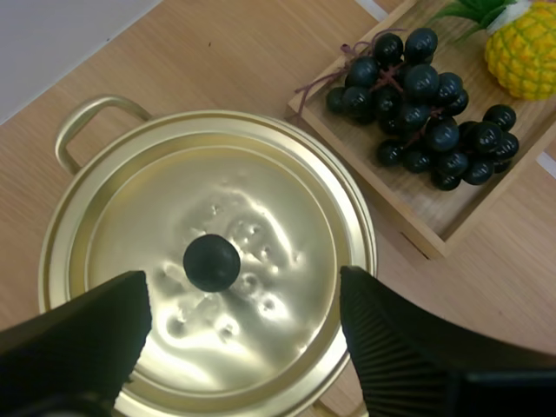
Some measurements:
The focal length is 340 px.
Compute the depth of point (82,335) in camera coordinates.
approx. 8.1 cm
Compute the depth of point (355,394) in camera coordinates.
approx. 23.8 cm
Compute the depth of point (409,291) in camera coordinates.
approx. 25.5 cm
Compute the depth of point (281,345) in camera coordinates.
approx. 17.2 cm
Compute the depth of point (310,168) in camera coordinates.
approx. 19.4 cm
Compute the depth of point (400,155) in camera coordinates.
approx. 24.5 cm
